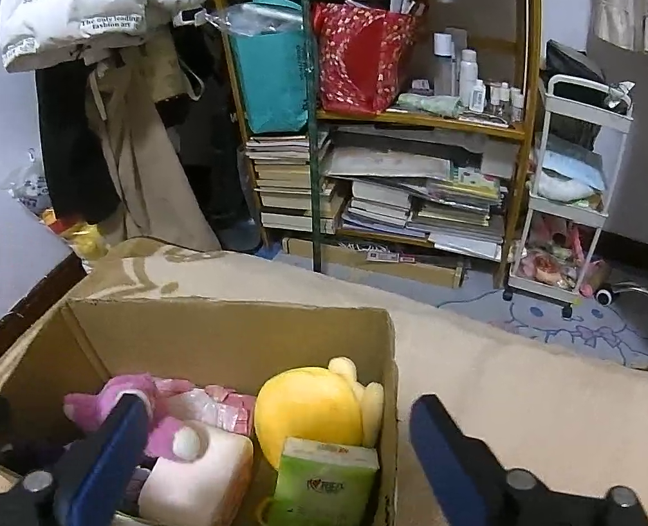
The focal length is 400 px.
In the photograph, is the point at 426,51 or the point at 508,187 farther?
the point at 508,187

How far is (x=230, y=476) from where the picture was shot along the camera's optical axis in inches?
8.29

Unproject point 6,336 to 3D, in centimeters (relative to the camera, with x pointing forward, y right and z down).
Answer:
(92.3, -97.5, 21.2)

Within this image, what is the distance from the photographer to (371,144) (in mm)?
951

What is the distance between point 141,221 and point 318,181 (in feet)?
1.73

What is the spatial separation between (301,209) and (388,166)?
253mm

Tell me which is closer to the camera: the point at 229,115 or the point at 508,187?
the point at 508,187

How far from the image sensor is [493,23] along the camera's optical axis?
817 mm

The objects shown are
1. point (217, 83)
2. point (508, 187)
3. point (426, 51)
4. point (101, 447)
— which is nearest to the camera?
point (101, 447)

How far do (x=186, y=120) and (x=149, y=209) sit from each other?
0.27 metres

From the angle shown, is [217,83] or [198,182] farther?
[198,182]

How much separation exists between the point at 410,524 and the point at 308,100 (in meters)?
0.80

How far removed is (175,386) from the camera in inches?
11.34

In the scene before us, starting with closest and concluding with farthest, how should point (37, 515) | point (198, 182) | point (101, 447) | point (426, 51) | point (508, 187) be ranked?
point (37, 515) → point (101, 447) → point (426, 51) → point (508, 187) → point (198, 182)

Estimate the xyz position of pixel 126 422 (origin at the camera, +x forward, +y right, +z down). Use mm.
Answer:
(88, -51, 41)

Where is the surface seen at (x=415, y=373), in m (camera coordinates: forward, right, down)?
(0.333, 0.081, 0.095)

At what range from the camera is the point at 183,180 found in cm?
97.6

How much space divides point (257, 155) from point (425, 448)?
930mm

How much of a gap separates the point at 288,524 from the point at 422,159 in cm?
87.4

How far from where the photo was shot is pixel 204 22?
72.1 cm

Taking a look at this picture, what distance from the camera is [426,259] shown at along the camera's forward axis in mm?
1042

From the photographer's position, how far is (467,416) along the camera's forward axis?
29.3 cm

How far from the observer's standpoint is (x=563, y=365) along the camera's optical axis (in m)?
0.33
